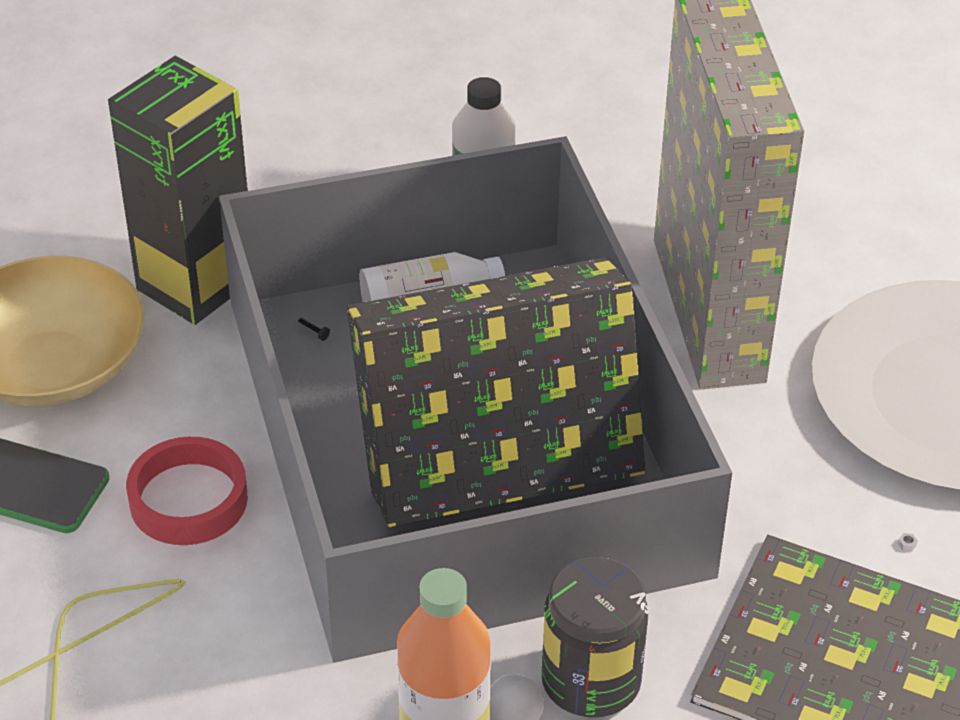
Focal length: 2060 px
Q1. what is distance between the bowl at 64,328 and the box at 498,389
Use cm. A rough figure will do. Tell me briefly.
A1. About 42 centimeters apart.

Q2. Depth of the box at 498,389 from the viewer in cm? A rough figure will do. Tell me briefly.
A2. Somewhere near 155 centimeters.

Q3. Depth estimate for the bowl at 64,328, please. Use cm. A rough figure will do. Tell me briefly.
A3. The bowl at 64,328 sits about 175 centimeters away.

